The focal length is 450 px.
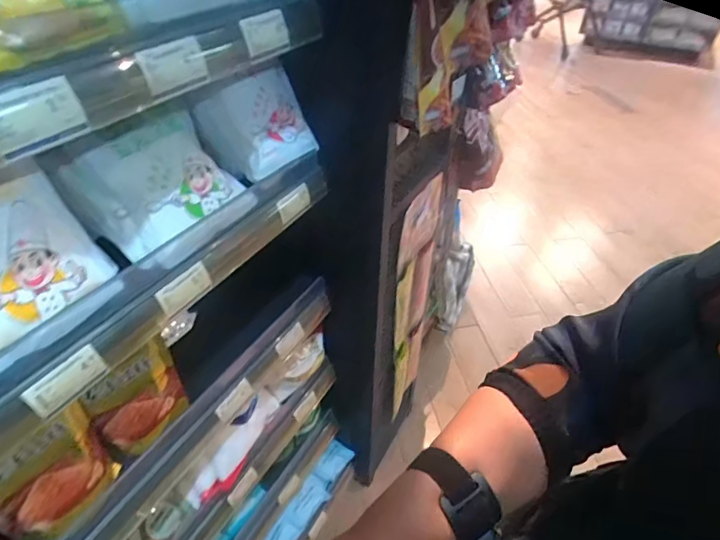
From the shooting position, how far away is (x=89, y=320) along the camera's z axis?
44.8 centimetres

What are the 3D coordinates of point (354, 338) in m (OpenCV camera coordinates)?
(-0.012, 0.166, 1.085)

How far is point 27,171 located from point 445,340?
150.7 cm

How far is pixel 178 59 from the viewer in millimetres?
403

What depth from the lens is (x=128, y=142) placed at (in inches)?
19.45

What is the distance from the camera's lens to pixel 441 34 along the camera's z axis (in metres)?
0.553

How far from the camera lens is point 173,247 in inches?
19.84

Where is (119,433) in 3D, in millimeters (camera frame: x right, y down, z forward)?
(-299, 203, 560)

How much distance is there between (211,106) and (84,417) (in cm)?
39.9

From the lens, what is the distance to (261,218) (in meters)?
0.597

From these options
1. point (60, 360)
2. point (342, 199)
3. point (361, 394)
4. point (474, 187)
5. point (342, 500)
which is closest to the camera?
point (60, 360)

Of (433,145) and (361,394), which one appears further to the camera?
(361,394)

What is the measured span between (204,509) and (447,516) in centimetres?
61.6

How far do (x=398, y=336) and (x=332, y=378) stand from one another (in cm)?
17.7

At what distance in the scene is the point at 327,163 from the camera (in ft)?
2.750

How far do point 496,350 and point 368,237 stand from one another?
3.319ft

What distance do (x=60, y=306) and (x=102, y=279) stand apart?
0.162 ft

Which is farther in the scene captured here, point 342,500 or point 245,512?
point 342,500

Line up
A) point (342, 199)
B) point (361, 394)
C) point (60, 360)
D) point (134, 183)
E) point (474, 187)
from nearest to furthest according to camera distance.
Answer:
point (60, 360), point (134, 183), point (342, 199), point (474, 187), point (361, 394)

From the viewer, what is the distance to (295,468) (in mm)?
1041

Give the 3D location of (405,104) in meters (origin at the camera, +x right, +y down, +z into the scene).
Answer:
(0.061, -0.224, 0.609)

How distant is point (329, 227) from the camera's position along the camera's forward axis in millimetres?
947
